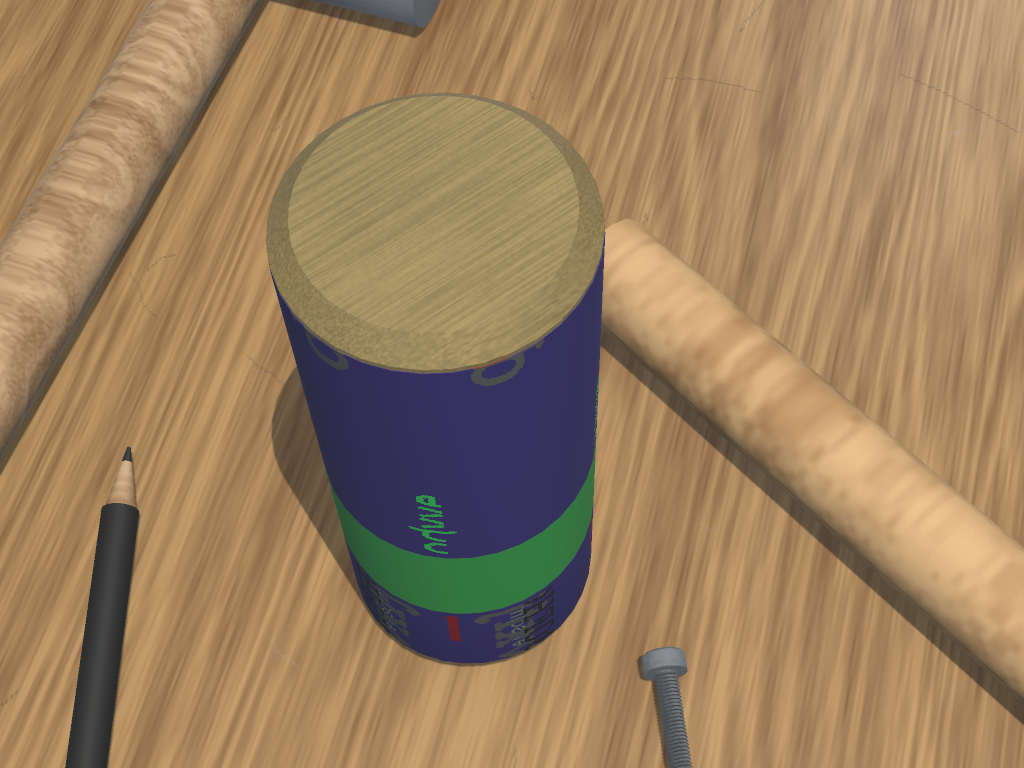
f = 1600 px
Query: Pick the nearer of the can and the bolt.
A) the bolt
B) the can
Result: B
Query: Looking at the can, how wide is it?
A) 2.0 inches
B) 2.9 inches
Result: A
